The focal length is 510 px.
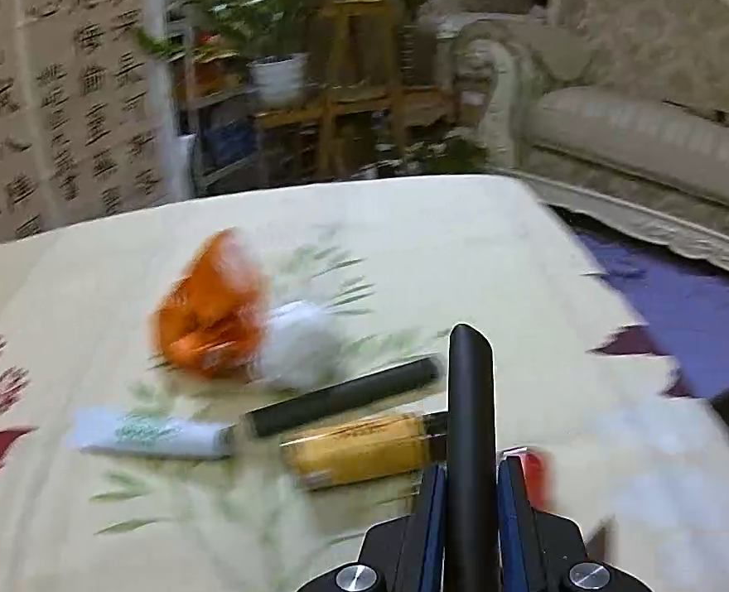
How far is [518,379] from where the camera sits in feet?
0.787

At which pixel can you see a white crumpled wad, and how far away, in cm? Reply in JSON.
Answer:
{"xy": [301, 339], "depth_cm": 23.0}

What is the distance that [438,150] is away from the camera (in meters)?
1.622

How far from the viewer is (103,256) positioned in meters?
0.385

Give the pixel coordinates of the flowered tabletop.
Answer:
[7,542]

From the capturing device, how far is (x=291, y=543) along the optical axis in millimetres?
177

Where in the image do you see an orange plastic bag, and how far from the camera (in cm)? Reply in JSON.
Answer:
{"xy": [206, 318], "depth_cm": 22.9}

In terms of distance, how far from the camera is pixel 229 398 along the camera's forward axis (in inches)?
9.57

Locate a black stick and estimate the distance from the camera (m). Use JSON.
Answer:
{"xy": [471, 460], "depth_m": 0.116}

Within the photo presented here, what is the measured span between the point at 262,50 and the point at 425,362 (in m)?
1.315

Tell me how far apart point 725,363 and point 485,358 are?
1292 mm

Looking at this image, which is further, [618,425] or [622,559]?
[618,425]

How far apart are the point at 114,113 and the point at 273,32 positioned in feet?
1.677

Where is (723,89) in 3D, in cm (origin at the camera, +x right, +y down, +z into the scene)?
(136.0, -89.1, 153.5)

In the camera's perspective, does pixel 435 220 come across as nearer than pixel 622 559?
No

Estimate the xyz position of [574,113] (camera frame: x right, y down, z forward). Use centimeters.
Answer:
(64.5, -60.7, 146.8)

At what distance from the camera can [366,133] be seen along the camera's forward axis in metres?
1.491

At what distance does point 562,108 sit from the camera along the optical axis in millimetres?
1493

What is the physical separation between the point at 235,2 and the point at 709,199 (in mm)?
1514

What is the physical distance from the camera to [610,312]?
27.9cm

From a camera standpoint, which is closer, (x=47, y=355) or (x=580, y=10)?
(x=47, y=355)
